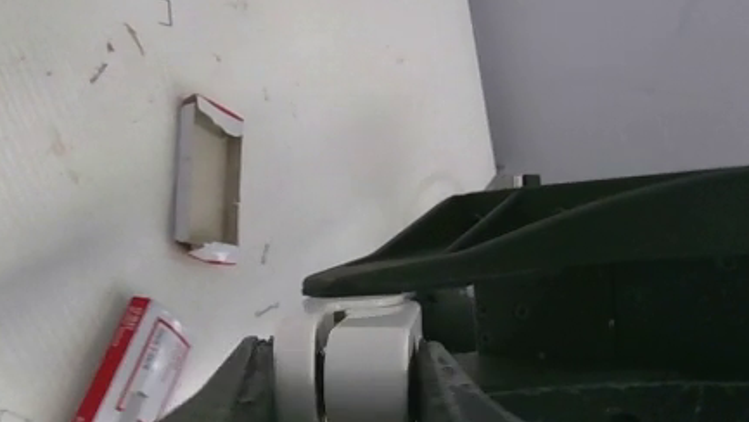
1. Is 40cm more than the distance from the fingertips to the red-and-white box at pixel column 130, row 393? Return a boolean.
True
